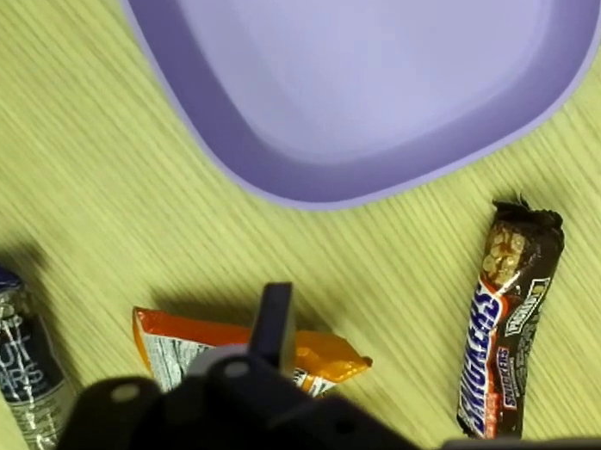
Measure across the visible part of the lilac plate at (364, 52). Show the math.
Physical size ≈ 18.2 cm
Opposite edges: (155, 69), (585, 69)
Apparent size = 585 - 155 = 430 px
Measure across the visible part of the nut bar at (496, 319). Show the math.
Physical size ≈ 3.0 cm
Opposite edges: (470, 313), (535, 328)
Apparent size = sqrt((535 - 470)^2 + (328 - 313)^2) = 67 px
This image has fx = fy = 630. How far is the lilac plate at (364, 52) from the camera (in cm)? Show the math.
Depth = focal length * physical size / apparent size = 630 * 18.2 / 430 = 26.7 cm
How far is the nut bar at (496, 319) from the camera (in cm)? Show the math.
Depth = focal length * physical size / apparent size = 630 * 3.0 / 67 = 28.2 cm
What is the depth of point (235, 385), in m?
0.111
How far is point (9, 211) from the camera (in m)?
0.319
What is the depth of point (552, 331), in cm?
32.2
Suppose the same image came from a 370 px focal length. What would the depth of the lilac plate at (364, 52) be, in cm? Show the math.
Depth = focal length * physical size / apparent size = 370 * 18.2 / 430 = 15.7 cm
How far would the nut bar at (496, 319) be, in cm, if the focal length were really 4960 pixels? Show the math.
Depth = focal length * physical size / apparent size = 4960 * 3.0 / 67 = 222.1 cm
